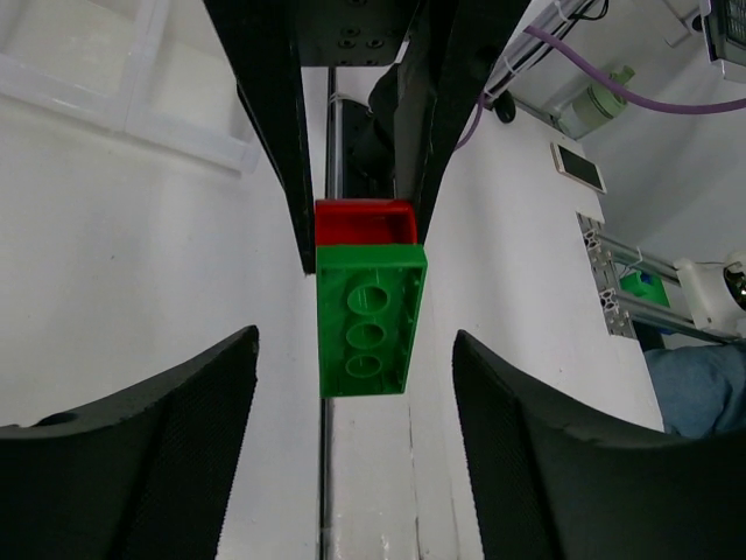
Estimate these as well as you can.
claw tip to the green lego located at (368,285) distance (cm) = 2.6
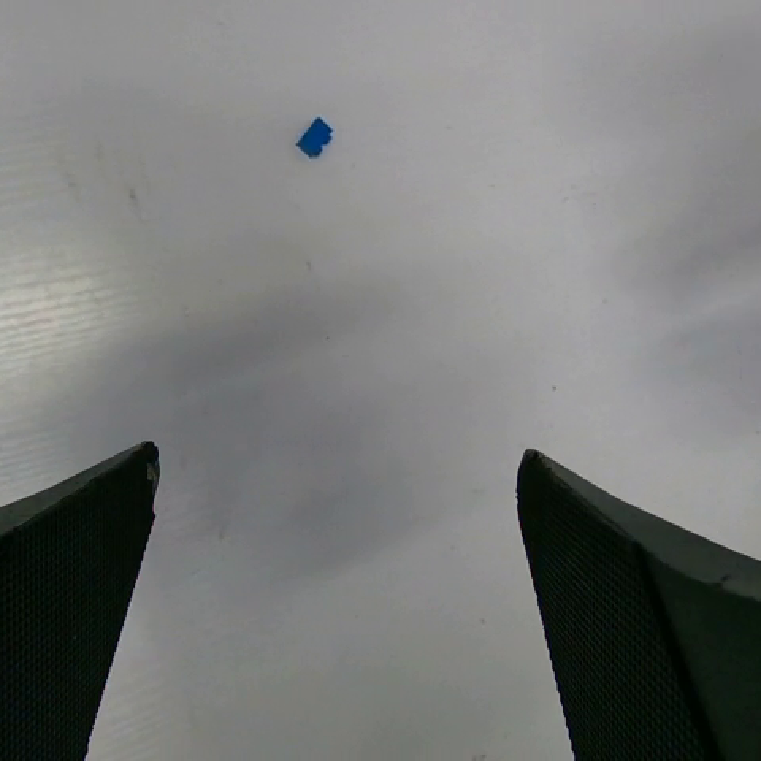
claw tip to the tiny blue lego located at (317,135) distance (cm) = 20.4
